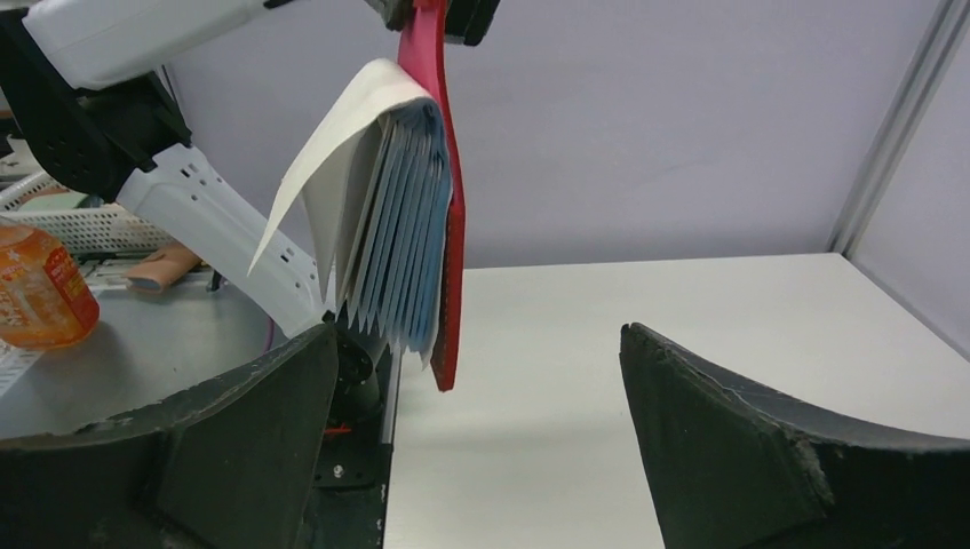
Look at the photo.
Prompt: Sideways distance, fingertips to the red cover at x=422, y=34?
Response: left: 0.6 inches

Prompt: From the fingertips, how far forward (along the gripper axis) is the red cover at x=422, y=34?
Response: approx. 2.3 inches

